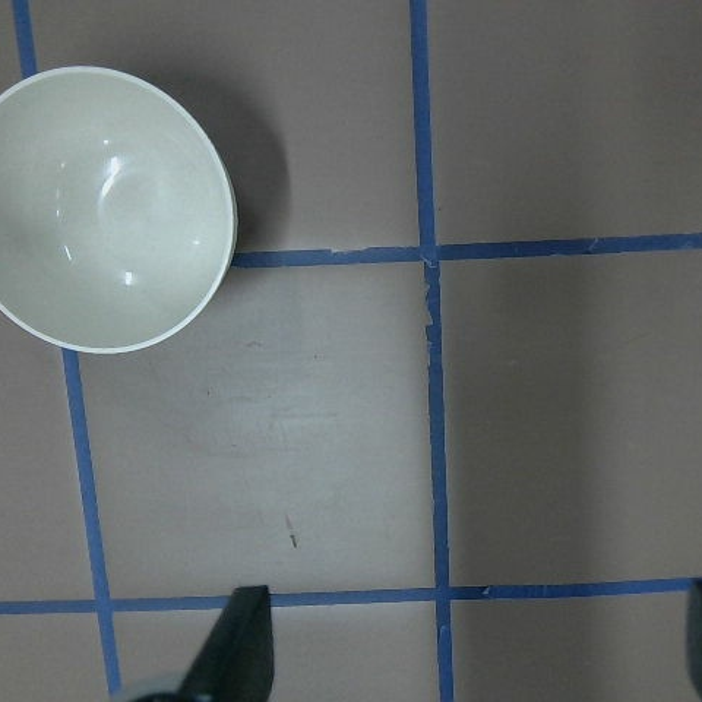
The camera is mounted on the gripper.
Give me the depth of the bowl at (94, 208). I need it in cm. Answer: 43.1
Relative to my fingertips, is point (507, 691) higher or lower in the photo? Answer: lower
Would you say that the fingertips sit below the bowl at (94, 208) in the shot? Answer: yes
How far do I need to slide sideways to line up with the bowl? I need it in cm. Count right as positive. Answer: -22.3
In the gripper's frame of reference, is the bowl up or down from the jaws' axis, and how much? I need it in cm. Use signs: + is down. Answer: -11.8
